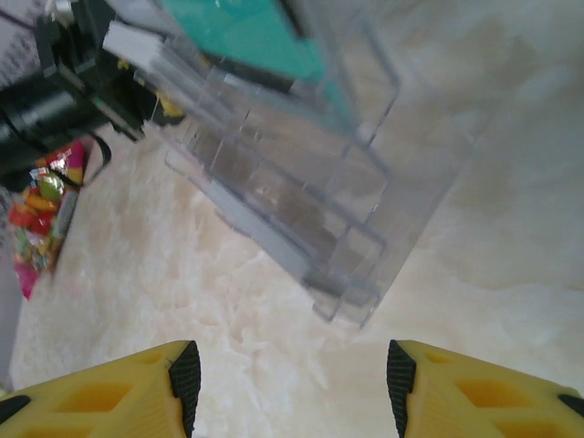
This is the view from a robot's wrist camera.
For my depth test, please say which of pixel [68, 171] and pixel [48, 394] is the farther object. Answer: pixel [68, 171]
What's the range from the camera to pixel [535, 356]? Answer: around 12.9 centimeters
How far off is pixel [435, 14] from whoever took this picture? Answer: around 18.3 centimeters
Find the depth of pixel [295, 358]. Answer: around 20.1 centimeters
Checking: how far is pixel [570, 186] from my camera right now? Answer: around 13.2 centimeters
